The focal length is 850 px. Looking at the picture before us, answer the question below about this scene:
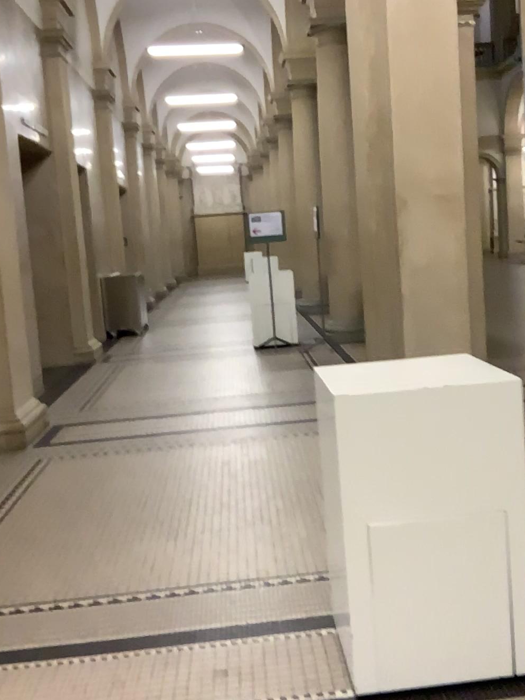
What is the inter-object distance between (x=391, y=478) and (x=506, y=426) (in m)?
0.40

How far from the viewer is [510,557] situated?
2711 mm

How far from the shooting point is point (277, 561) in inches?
155

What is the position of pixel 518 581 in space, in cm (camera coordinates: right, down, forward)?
(83, 75, 272)

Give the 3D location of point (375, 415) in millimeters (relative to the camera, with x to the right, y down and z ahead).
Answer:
(353, 202, 2630)

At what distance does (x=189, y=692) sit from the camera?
9.48 ft

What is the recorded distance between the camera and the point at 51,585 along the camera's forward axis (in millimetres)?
3891

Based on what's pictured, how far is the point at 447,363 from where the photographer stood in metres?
2.85

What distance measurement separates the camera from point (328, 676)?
2.91 meters

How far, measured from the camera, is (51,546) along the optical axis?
4375 mm

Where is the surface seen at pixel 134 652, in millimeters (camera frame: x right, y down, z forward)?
(-469, 1114, 3199)

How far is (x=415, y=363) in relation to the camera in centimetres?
288

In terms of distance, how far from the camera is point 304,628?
3.26m
